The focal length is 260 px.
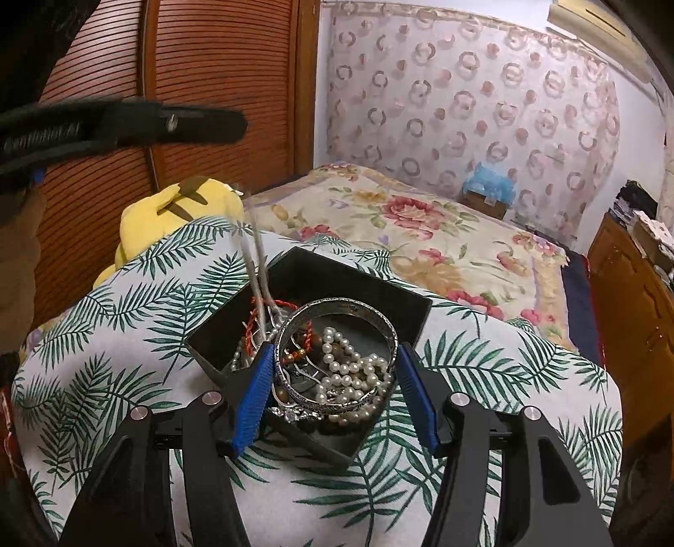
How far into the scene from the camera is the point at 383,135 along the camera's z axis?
1761 millimetres

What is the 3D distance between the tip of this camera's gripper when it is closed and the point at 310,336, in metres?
0.069

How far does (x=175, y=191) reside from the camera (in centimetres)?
54.6

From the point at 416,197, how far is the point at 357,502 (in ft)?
4.003

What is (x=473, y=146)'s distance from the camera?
4.828 ft

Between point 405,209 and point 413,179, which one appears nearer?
point 405,209

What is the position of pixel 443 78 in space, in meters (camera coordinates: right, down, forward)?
(0.751, -1.432, 1.259)

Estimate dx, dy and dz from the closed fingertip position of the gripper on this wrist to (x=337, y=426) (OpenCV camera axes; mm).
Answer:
(0, 64, 35)

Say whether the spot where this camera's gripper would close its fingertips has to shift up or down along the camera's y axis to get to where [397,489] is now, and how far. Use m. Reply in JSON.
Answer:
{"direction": "down", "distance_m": 0.101}

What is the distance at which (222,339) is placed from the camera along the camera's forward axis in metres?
0.179

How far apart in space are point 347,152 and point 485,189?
1.155m

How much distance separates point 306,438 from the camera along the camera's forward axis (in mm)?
113

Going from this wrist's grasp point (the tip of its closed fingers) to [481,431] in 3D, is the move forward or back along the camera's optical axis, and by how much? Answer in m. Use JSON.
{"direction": "back", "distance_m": 0.071}

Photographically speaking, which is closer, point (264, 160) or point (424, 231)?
point (424, 231)

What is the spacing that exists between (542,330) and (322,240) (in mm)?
745

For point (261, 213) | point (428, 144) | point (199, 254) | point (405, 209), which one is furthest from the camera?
point (428, 144)

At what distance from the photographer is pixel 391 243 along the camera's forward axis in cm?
84.8

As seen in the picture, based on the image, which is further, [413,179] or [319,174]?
[413,179]

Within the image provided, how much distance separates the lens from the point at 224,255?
31.0 cm

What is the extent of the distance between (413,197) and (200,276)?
1092 millimetres

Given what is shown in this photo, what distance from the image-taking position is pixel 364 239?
0.857 metres

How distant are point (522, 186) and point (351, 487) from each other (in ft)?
6.649

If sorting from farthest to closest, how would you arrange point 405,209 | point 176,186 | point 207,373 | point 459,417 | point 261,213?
point 405,209, point 261,213, point 176,186, point 207,373, point 459,417

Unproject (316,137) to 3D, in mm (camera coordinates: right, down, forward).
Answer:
(-167, -1287, 2018)

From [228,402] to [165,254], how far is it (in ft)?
1.056

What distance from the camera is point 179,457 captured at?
0.435 ft

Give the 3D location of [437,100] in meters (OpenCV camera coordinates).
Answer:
(0.718, -1.299, 1.397)
